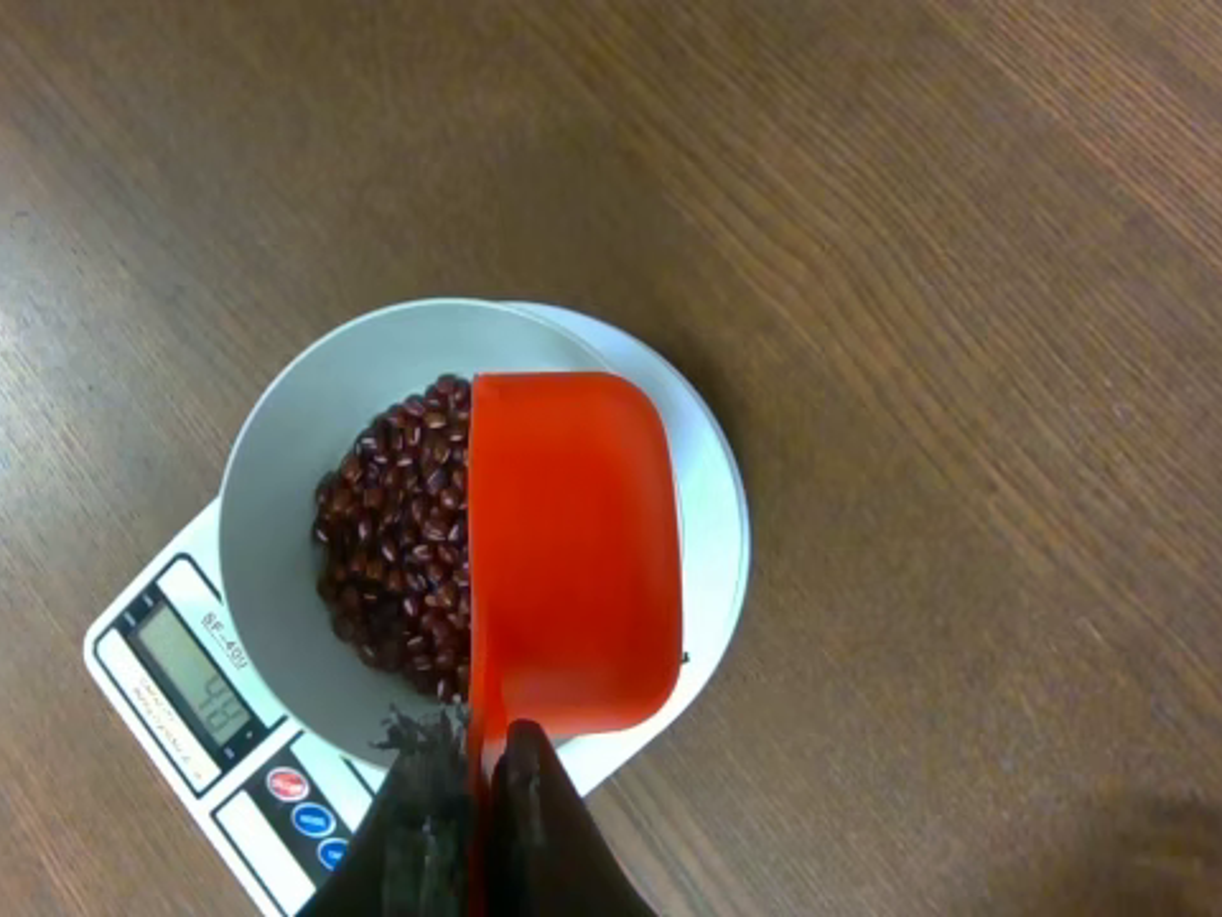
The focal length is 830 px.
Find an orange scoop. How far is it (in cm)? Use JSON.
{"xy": [576, 523], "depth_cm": 10.8}
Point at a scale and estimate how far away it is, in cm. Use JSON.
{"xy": [276, 793], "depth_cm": 27.9}
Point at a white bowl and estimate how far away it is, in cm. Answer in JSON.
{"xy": [411, 342], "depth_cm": 23.0}
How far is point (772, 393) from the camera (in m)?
0.278
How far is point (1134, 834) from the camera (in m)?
0.248
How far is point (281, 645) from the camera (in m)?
0.225
